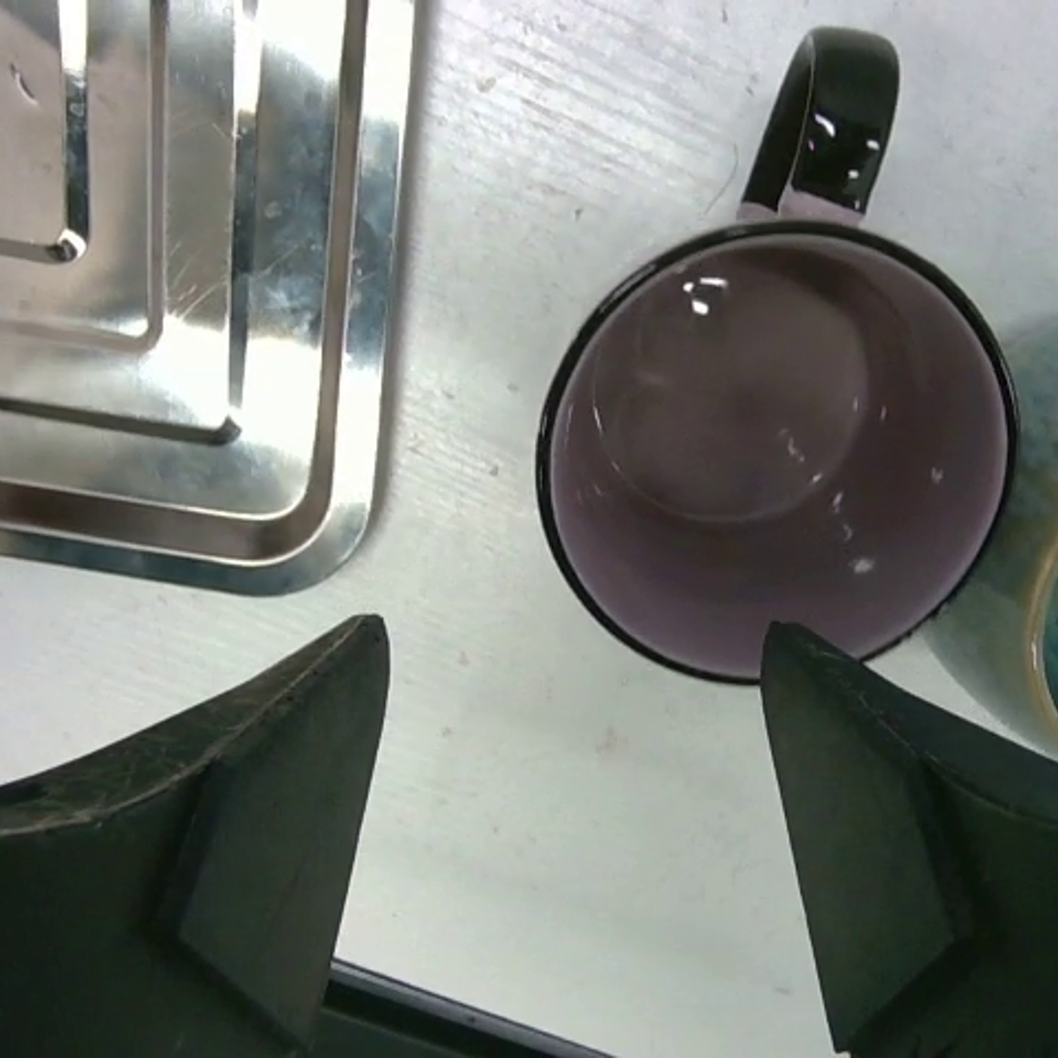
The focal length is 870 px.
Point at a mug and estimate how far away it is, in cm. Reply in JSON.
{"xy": [779, 435], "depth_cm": 23.5}
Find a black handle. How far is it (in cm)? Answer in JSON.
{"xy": [832, 115], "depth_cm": 15.2}
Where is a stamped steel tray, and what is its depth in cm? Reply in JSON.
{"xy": [146, 188], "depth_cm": 22.6}
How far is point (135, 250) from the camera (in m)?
0.231
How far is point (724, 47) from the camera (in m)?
0.211
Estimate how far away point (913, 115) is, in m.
0.216
